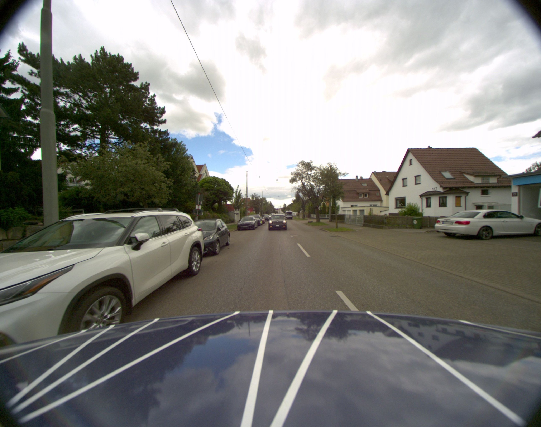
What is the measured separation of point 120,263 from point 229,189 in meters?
32.9

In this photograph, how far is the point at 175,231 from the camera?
4.50 meters

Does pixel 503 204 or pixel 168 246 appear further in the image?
pixel 503 204

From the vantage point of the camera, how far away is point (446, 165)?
23108 mm

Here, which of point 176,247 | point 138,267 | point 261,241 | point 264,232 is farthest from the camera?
point 264,232

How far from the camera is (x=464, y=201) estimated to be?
20631mm

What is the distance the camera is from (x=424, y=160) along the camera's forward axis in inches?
929

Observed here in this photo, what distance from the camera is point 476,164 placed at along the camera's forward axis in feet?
77.2

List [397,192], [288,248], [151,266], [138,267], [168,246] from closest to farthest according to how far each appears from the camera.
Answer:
[138,267]
[151,266]
[168,246]
[288,248]
[397,192]

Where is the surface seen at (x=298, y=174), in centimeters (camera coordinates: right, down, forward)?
(371, -568, 2598)

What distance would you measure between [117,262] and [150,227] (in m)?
1.10

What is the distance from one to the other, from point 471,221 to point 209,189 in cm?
3167

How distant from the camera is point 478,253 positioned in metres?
7.02

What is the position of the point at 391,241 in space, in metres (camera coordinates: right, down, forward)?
(6.64, 1.43, 10.49)

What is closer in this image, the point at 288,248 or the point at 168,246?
the point at 168,246

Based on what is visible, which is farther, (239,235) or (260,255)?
(239,235)

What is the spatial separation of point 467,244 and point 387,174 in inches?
1856

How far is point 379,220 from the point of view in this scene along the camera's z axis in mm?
16307

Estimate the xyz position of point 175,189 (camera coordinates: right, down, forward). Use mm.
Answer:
(-10166, -2800, 20062)

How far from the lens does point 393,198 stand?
93.8 feet

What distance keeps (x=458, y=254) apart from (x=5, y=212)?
52.4 feet

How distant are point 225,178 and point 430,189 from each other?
31340 millimetres

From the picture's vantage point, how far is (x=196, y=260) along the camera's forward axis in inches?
201
